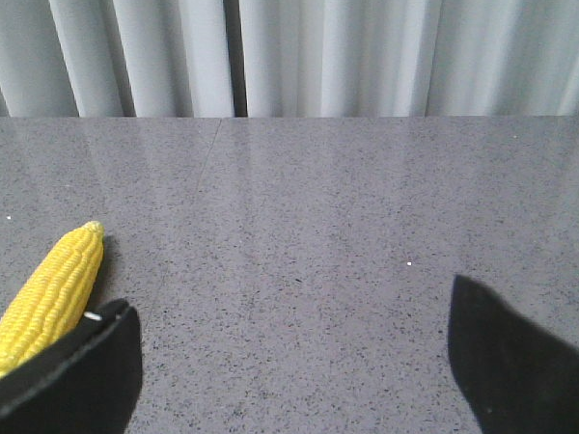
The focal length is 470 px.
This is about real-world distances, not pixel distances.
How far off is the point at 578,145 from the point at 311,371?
19.88 inches

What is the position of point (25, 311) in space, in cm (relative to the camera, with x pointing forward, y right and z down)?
(34.0, -18.6, 6.7)

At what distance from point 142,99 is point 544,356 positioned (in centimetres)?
72.3

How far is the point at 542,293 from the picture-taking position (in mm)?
413

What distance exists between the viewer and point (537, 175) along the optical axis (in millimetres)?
571

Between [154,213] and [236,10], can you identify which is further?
[236,10]

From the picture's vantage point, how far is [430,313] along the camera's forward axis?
39.7 cm

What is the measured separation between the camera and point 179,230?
19.39 inches

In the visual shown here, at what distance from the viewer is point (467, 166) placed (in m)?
0.591

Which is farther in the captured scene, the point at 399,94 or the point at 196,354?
the point at 399,94

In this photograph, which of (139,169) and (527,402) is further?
(139,169)

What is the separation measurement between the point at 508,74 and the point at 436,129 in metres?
0.141

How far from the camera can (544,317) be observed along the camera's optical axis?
0.392 m

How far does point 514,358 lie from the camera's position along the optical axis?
0.089 meters

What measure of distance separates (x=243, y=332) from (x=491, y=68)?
1.775 ft

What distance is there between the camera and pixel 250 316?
39.7 centimetres

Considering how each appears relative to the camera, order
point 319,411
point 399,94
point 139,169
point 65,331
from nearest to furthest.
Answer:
point 319,411 → point 65,331 → point 139,169 → point 399,94

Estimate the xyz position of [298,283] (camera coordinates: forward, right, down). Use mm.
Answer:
(428, 8, 59)

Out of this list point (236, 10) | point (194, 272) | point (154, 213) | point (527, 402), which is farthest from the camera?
point (236, 10)

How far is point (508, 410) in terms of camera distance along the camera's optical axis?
9.3 cm

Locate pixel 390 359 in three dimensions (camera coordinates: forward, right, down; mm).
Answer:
(361, 75, 106)

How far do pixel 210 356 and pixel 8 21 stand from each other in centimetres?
58.4

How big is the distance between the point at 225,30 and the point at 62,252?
1.319 ft
